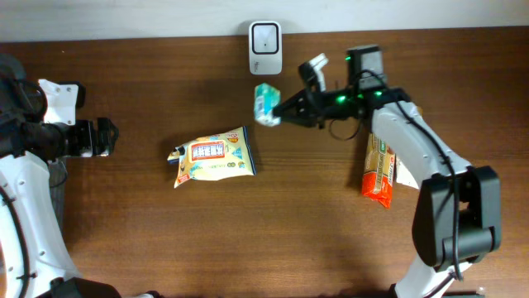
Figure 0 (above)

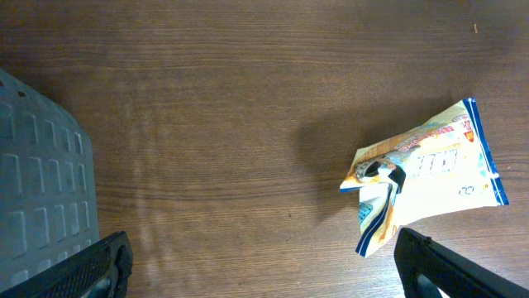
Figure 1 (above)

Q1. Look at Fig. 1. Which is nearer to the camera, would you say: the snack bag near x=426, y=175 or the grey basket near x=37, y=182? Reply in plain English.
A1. the grey basket

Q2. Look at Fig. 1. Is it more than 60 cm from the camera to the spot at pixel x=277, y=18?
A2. no

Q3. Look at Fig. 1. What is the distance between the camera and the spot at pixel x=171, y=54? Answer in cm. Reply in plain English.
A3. Its depth is about 33.3 cm.

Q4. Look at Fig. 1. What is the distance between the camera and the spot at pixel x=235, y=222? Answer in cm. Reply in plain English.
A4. Roughly 31.7 cm from the viewpoint.

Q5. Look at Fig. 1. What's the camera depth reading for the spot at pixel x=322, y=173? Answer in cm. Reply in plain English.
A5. Its depth is about 33.2 cm.

